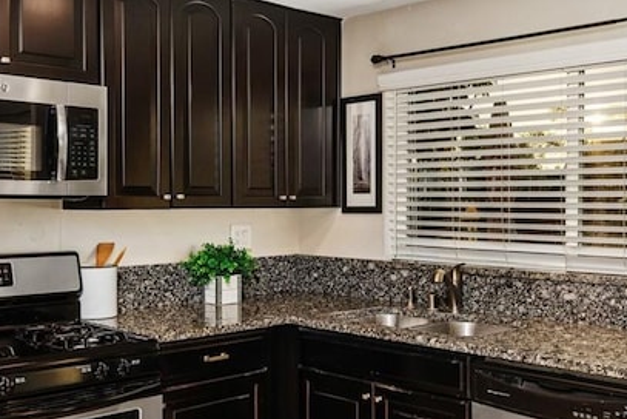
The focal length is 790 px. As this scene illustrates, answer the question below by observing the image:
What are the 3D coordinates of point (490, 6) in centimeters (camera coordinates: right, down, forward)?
(76, -87, 336)

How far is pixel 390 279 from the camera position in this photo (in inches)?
147

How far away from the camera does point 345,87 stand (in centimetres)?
396

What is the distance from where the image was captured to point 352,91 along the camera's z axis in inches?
155

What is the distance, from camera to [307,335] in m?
3.27

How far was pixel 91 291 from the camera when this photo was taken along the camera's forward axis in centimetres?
330

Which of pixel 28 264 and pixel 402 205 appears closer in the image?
pixel 28 264

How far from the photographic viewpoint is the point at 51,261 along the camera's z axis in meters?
3.19

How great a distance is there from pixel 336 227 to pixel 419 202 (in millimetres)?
527

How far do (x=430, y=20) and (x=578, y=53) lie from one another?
0.79 meters

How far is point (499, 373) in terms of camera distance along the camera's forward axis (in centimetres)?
259

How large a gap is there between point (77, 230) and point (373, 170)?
139cm

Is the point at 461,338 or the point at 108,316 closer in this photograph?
the point at 461,338

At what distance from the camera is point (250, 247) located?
4021 mm

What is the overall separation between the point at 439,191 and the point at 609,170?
0.83 m

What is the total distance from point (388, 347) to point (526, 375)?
0.58 meters

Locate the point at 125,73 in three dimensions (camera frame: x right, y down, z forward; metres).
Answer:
(-0.74, -0.54, 3.14)

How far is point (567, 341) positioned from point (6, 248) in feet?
7.05

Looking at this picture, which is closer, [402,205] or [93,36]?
[93,36]

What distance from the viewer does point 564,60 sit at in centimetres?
309

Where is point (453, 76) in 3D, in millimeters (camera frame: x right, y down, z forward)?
(621, -590, 3480)
